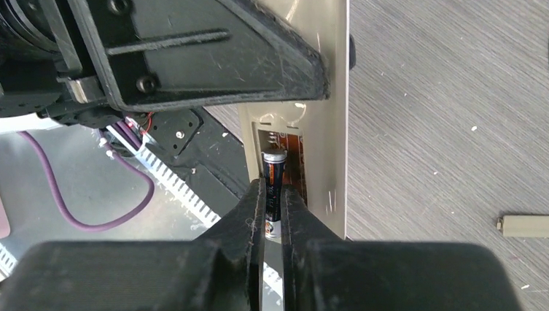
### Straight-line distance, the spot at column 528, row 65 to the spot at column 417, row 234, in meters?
Around 0.213 m.

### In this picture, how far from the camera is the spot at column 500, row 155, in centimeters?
Roughly 33.0 cm.

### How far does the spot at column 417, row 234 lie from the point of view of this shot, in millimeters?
The spot at column 417, row 234 sits about 368 mm away.

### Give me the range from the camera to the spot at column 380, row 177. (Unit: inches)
The spot at column 380, row 177 sits about 14.6 in away.

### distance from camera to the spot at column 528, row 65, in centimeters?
The spot at column 528, row 65 sits about 31.0 cm away.

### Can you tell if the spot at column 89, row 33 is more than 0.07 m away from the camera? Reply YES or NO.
YES.

